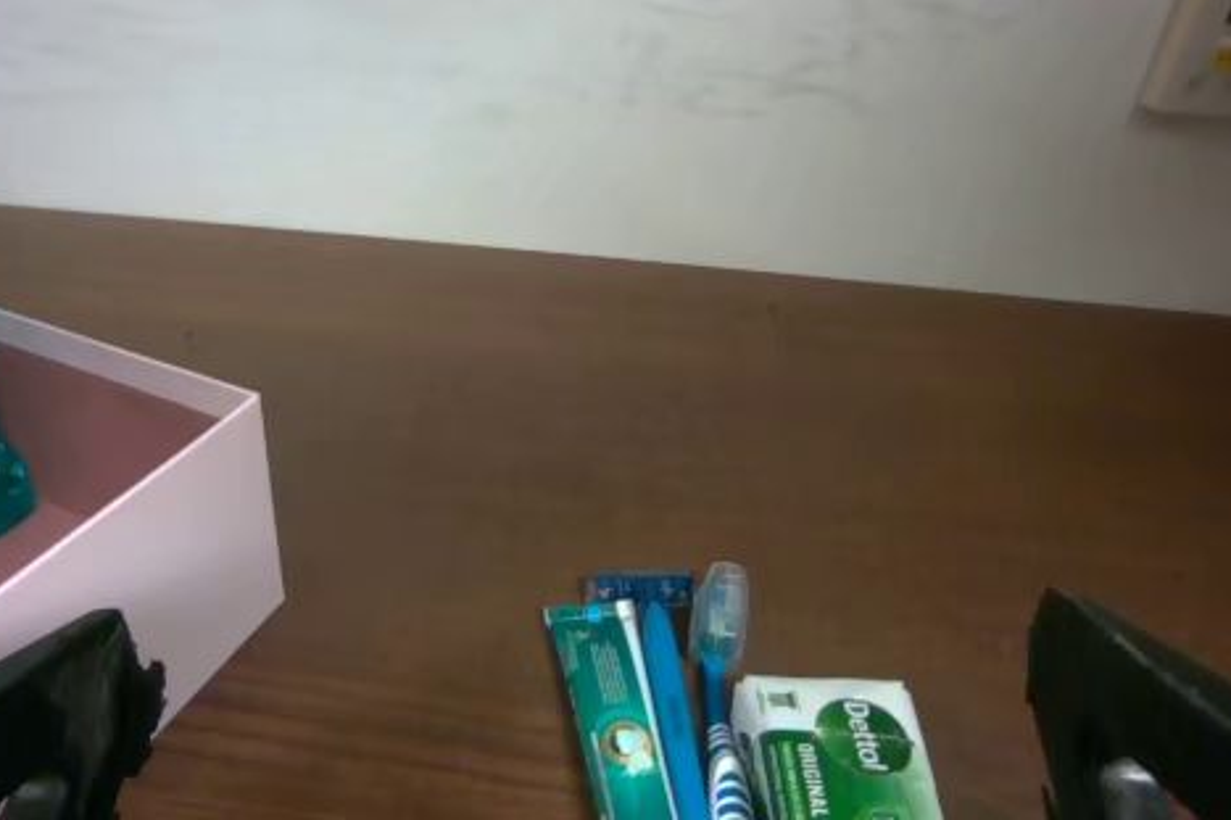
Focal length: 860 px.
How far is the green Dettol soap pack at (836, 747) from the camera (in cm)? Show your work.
Physical size ≈ 5.2 cm
Endpoints: (742, 747), (923, 747)
Size in pixels = 923 − 742 = 181 px
Depth = focal length × physical size ÷ size in pixels = 860 × 5.2 ÷ 181 = 24.7 cm
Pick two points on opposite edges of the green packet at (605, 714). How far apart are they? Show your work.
Physical size ≈ 2.4 cm
Endpoints: (576, 720), (651, 705)
Size in pixels = √((651 − 576)² + (720 − 705)²) = 76 px
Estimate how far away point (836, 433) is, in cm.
45.3
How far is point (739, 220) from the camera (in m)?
0.620
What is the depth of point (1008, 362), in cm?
53.9
